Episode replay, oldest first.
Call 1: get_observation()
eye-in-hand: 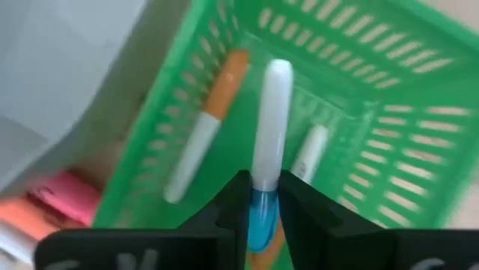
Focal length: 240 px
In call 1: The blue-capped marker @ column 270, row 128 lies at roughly 9.0 centimeters from the camera.
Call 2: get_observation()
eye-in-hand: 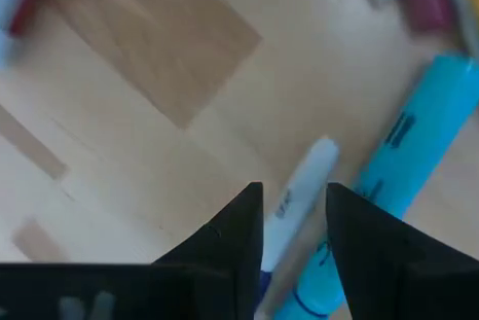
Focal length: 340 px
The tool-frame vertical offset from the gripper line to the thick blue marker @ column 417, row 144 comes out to 1.8 centimeters up.
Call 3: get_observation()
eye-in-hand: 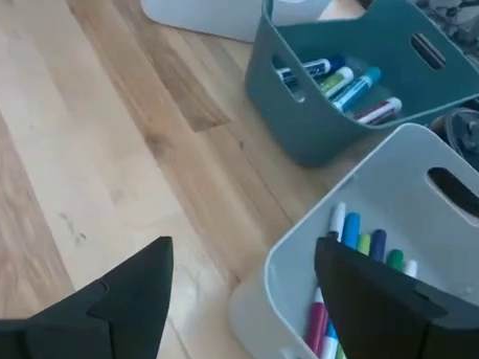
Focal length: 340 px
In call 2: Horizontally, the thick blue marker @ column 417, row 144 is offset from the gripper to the right.
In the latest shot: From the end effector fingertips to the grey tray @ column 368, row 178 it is 22.4 centimeters.
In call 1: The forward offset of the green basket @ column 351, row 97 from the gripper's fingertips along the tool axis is 3.7 centimeters.
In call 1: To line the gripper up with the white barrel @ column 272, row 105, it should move 0.1 centimeters right and 3.5 centimeters up.
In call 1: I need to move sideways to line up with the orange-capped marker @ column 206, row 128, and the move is 2.8 centimeters left.
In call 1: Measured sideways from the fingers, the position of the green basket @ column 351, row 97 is 5.1 centimeters right.
